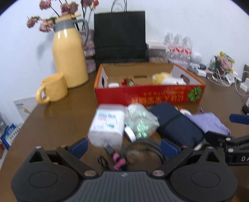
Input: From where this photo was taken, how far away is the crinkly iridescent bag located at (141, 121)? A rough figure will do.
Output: About 0.20 metres.
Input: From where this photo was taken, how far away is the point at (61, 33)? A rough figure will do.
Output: About 0.31 metres.
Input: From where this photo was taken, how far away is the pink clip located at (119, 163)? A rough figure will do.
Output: About 0.17 metres.
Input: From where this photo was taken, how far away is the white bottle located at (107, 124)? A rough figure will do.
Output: About 0.21 metres.
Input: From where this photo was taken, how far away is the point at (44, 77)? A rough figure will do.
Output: About 0.66 metres.
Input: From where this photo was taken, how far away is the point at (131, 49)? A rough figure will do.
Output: About 0.51 metres.
